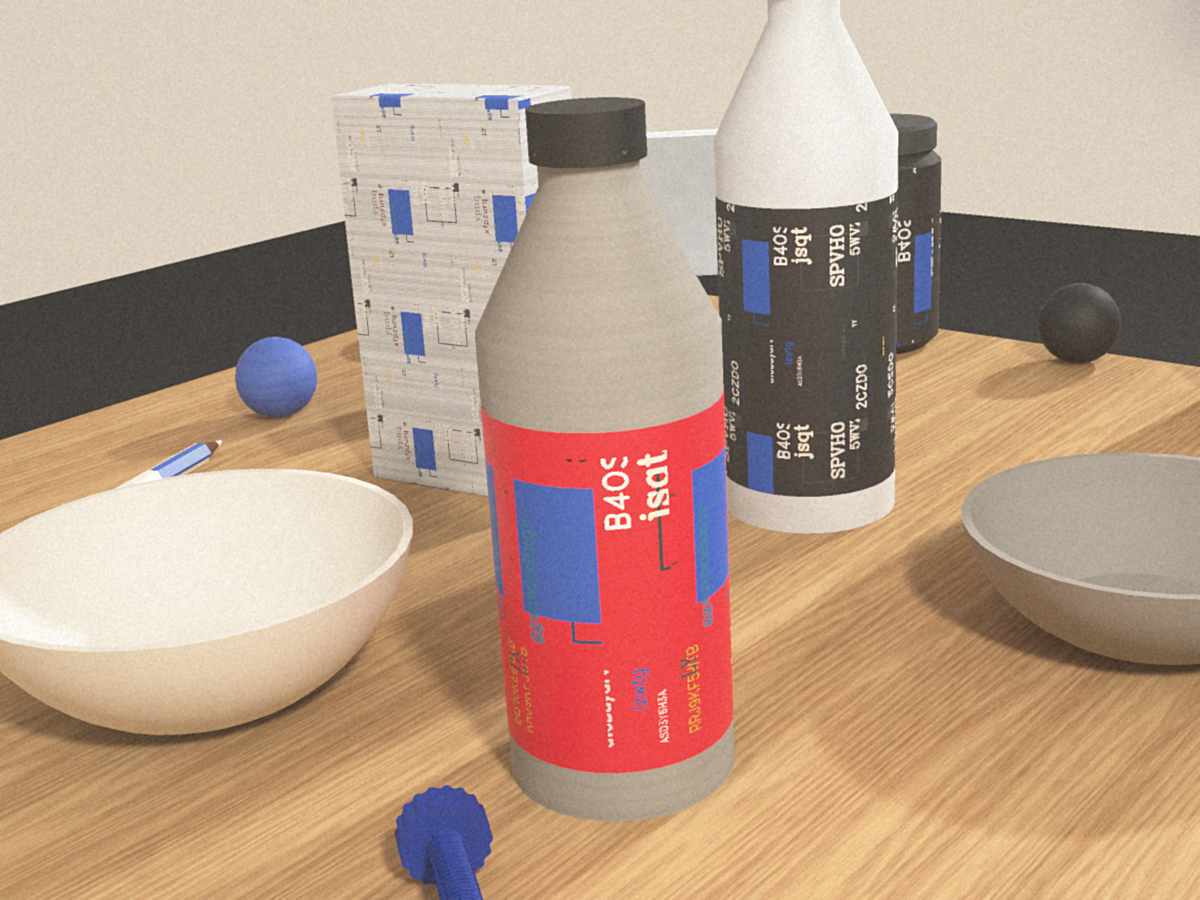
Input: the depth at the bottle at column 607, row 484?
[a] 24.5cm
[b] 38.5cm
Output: b
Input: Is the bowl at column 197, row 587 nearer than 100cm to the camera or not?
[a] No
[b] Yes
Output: b
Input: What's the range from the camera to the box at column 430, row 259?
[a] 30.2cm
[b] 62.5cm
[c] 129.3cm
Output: b
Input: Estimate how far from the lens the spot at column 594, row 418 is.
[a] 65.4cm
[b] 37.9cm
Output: b
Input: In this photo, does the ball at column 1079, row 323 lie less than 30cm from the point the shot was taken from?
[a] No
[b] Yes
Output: a
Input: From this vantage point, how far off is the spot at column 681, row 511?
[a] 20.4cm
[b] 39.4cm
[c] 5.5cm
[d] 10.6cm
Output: b
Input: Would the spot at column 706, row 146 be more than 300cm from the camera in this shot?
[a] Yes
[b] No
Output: b
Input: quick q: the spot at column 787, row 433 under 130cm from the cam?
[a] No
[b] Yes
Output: b
